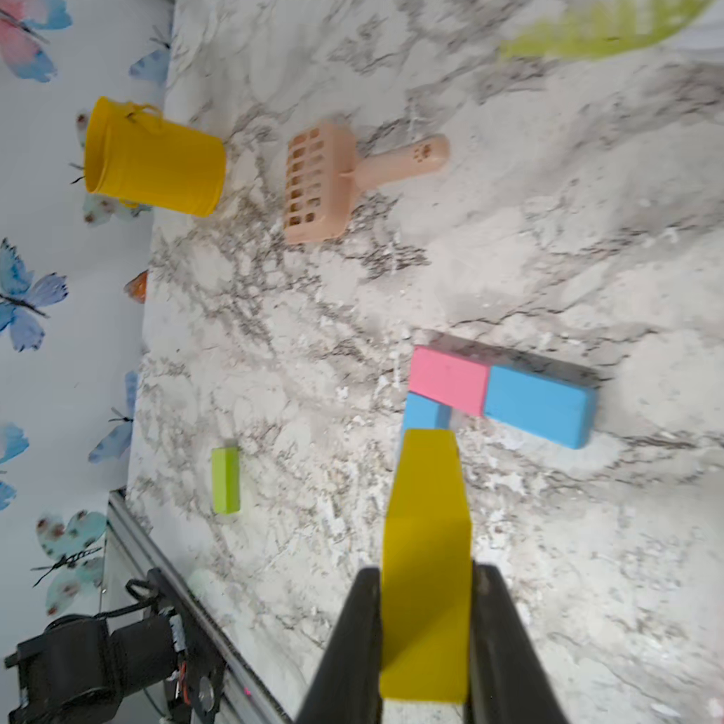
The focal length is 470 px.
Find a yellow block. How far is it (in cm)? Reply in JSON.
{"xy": [427, 529], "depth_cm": 8.3}
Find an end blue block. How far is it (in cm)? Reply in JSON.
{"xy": [534, 403], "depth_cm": 25.0}
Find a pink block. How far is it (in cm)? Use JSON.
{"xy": [450, 379], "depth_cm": 28.8}
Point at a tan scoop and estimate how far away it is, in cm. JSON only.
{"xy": [329, 175], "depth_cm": 36.9}
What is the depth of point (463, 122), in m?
0.310
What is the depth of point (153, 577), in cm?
59.2
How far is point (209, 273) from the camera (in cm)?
55.4
